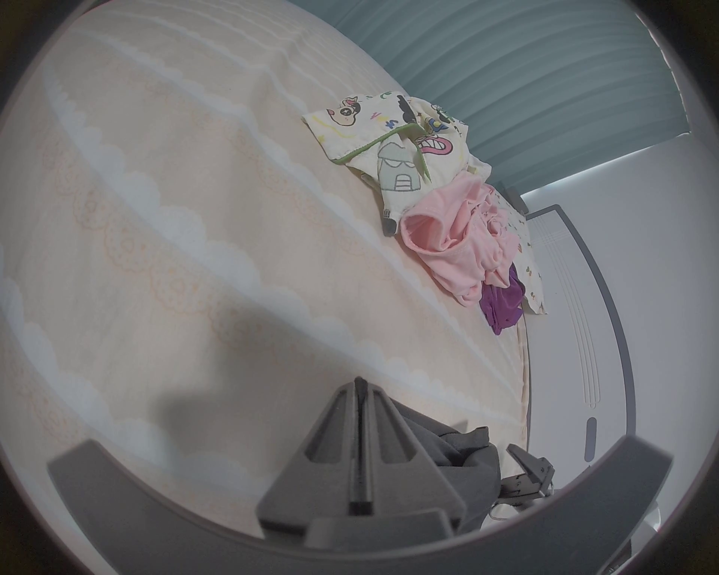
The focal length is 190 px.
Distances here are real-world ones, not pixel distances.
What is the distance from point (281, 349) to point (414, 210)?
5.10 inches

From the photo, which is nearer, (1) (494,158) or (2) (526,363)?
(2) (526,363)

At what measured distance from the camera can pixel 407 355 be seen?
0.441ft

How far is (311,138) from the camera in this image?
0.126m

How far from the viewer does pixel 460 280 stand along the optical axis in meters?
0.191

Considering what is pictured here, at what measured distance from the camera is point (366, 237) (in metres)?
0.136

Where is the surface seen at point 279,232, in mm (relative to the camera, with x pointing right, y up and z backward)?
(-40, 28, -91)

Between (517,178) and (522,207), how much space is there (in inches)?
11.69

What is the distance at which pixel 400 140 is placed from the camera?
0.144 m

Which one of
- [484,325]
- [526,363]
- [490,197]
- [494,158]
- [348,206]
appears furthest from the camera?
[494,158]

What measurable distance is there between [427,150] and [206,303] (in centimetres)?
20.4

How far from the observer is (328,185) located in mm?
124

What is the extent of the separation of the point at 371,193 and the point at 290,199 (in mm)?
81

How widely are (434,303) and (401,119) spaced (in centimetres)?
17.3

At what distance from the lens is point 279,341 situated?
79 millimetres

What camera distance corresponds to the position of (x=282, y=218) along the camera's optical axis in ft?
0.308

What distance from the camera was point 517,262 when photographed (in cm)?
58.8

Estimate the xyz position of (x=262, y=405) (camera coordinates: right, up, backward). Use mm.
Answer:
(-39, -48, -67)

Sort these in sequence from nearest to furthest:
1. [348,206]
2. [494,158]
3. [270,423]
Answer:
[270,423] → [348,206] → [494,158]

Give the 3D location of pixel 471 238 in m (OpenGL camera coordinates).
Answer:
(0.119, 0.052, -0.185)

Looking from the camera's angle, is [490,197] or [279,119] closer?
[279,119]

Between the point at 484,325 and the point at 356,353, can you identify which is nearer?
the point at 356,353

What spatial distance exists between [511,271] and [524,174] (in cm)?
141.9
